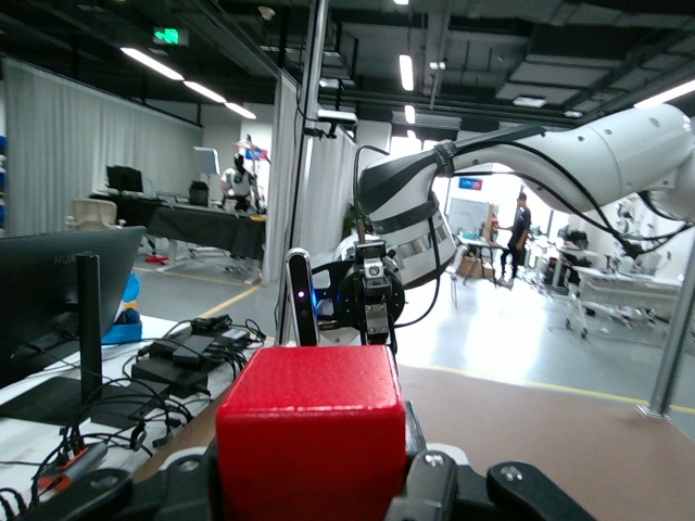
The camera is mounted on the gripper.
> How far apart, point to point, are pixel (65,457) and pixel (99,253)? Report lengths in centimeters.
45.4cm
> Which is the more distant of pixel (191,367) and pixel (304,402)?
pixel (191,367)
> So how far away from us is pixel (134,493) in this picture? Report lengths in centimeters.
11.2cm
